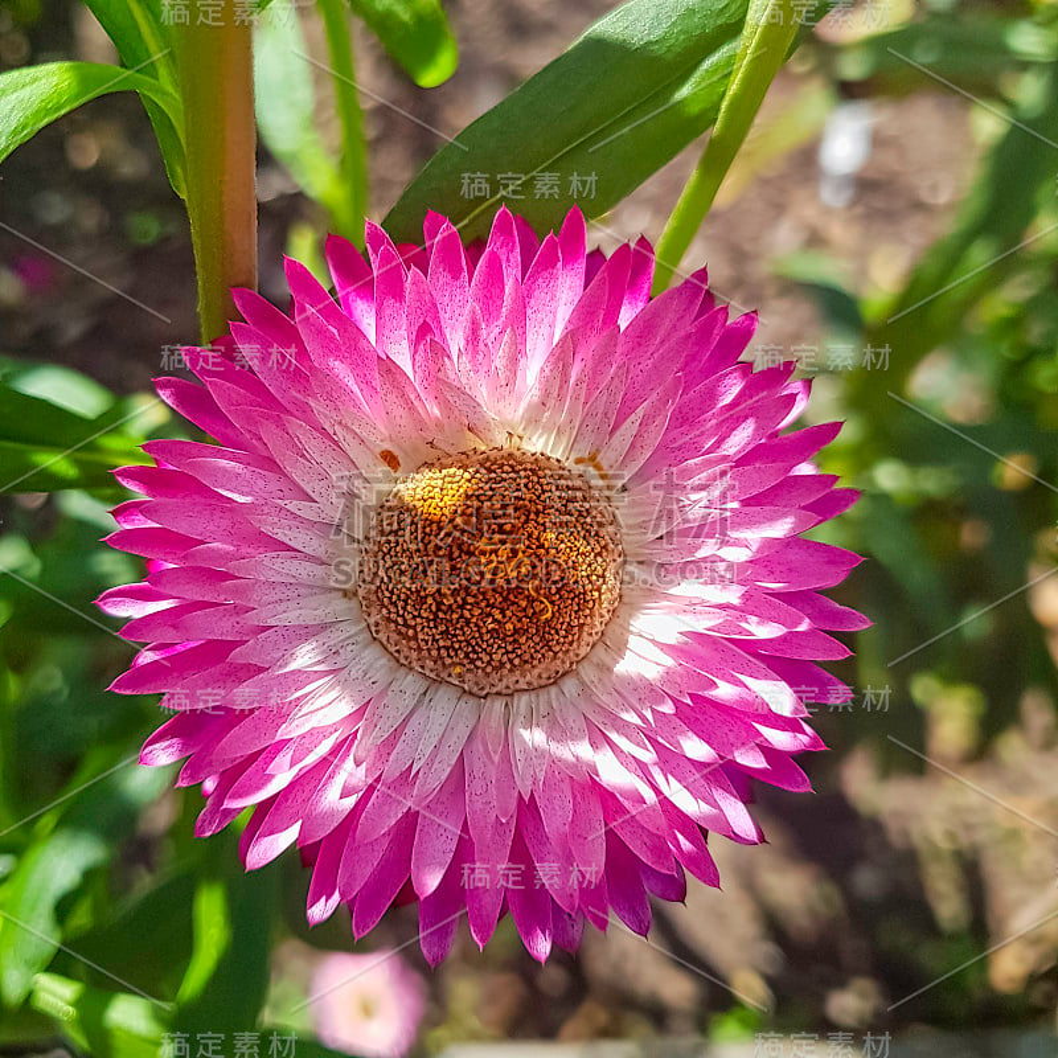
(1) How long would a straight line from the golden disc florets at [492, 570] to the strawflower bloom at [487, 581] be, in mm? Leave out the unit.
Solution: 1
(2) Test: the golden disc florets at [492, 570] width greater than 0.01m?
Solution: yes
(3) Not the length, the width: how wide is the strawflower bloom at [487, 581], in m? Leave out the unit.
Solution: 0.055
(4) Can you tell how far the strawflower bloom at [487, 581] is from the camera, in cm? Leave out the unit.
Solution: 11.6
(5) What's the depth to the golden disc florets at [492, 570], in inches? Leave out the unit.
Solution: 4.5
